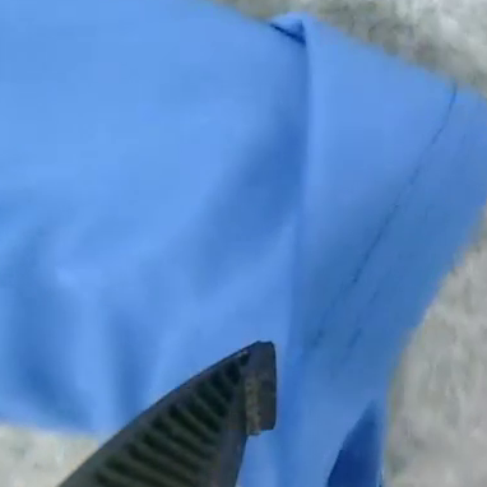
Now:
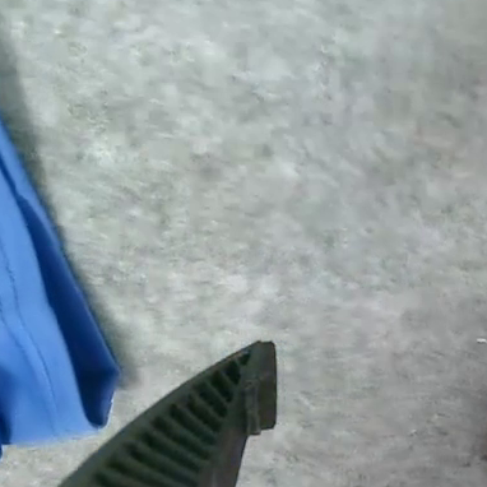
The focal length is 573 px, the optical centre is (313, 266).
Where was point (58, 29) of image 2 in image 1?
out of view
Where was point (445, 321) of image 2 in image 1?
out of view
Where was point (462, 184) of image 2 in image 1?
out of view
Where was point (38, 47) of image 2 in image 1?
out of view
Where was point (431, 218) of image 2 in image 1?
out of view
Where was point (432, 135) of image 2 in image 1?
out of view
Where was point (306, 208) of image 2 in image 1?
out of view
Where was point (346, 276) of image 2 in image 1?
out of view
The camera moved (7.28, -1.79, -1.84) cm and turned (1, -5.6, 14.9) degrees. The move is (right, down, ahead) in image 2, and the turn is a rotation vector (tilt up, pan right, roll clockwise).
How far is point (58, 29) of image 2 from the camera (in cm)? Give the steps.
Same point in image 1: out of view, so can't triangulate
Depth ≈ 16.4 cm
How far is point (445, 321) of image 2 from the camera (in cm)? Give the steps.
Same point in image 1: out of view, so can't triangulate
Depth ≈ 19.1 cm
